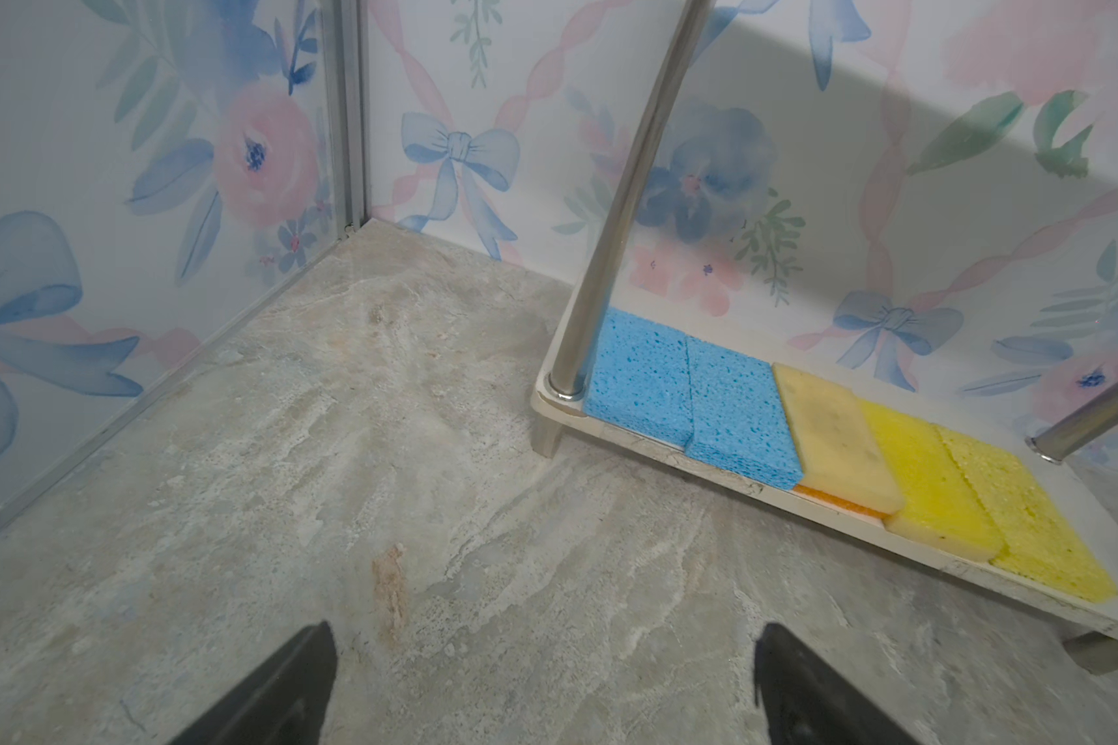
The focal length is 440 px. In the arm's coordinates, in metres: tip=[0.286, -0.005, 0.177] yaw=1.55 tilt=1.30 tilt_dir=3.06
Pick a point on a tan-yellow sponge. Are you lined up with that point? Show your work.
Tan-yellow sponge: pixel (941, 518)
Where the gripper would land if lowered vertically: below the image
Error right in the image ≈ 0.295 m
Error up in the image ≈ 0.126 m
Image right, in the arm's axes = (cos(yaw), sin(yaw)) = (cos(1.55), sin(1.55)) = (0.021, 1.000)
Image up, in the arm's axes = (-sin(yaw), cos(yaw)) = (-1.000, 0.021)
Move = error right * image right + error up * image up = 0.295 * (0.021, 1.000) + 0.126 * (-1.000, 0.021) = (-0.120, 0.298) m
Target = tip + move = (0.286, -0.005) + (-0.120, 0.298) = (0.166, 0.293) m
Distance to move = sqrt((-0.120)^2 + 0.298^2) = 0.321 m
Lined up (within 0.02 m)? 0.321 >= 0.02, so no
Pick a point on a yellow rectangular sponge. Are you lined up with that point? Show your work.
Yellow rectangular sponge: pixel (842, 458)
Where the gripper would land if lowered vertically: below the image
Error right in the image ≈ 0.237 m
Error up in the image ≈ 0.161 m
Image right, in the arm's axes = (cos(yaw), sin(yaw)) = (cos(1.55), sin(1.55)) = (0.021, 1.000)
Image up, in the arm's axes = (-sin(yaw), cos(yaw)) = (-1.000, 0.021)
Move = error right * image right + error up * image up = 0.237 * (0.021, 1.000) + 0.161 * (-1.000, 0.021) = (-0.156, 0.240) m
Target = tip + move = (0.286, -0.005) + (-0.156, 0.240) = (0.130, 0.235) m
Distance to move = sqrt((-0.156)^2 + 0.240^2) = 0.286 m
Lined up (within 0.02 m)? 0.286 >= 0.02, so no
